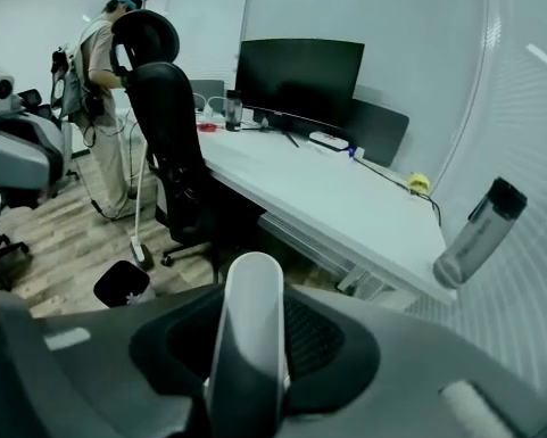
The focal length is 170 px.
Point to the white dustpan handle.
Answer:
(250, 319)

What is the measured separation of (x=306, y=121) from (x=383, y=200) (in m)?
0.479

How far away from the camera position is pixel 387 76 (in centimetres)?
53.3

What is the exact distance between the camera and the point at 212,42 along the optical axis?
33.70 inches

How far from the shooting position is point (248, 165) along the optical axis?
1.542 ft

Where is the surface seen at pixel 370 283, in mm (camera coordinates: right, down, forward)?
(578, 392, 958)

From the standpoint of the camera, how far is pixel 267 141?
0.703m

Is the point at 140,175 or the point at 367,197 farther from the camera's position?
the point at 140,175

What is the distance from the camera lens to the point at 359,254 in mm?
314

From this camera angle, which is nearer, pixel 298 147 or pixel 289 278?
pixel 298 147

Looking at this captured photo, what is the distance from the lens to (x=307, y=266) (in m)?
1.202

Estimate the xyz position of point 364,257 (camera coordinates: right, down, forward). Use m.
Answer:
(0.176, 0.077, 0.319)

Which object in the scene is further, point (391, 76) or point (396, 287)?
point (391, 76)

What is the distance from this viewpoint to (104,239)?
92.4 centimetres

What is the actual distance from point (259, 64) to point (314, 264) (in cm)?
127.2

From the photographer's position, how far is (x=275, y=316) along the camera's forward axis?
0.280 ft

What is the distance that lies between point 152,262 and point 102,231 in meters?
0.568

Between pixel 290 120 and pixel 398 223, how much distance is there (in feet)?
2.391
